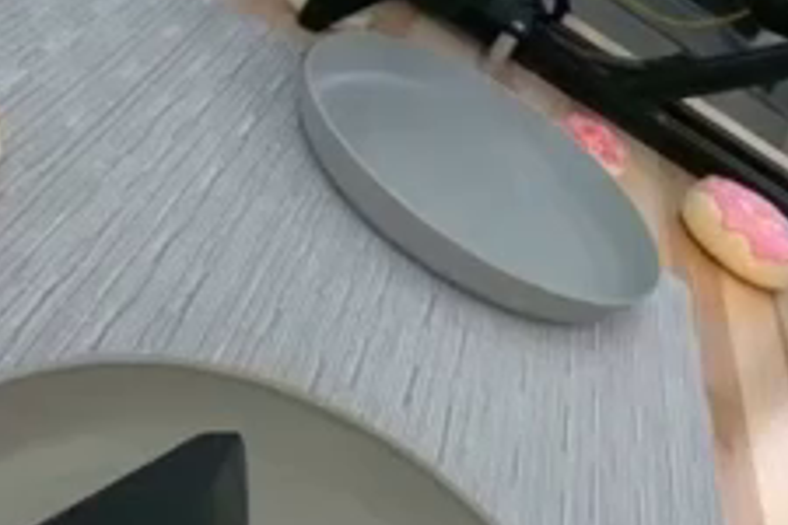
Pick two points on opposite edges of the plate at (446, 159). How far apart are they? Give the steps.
Physical size ≈ 19.2 cm
Edge pixels: (306, 62), (634, 301)
Size in the image = √((634 − 306)² + (301 − 62)²) = 406 px
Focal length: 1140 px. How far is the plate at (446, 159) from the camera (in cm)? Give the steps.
Depth = focal length × physical size ÷ size in the image = 1140 × 19.2 ÷ 406 = 53.9 cm
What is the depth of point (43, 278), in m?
0.343
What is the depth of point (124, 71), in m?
0.464
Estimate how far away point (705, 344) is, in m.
0.577
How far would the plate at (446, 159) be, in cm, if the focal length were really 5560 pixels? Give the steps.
Depth = focal length × physical size ÷ size in the image = 5560 × 19.2 ÷ 406 = 262.9 cm
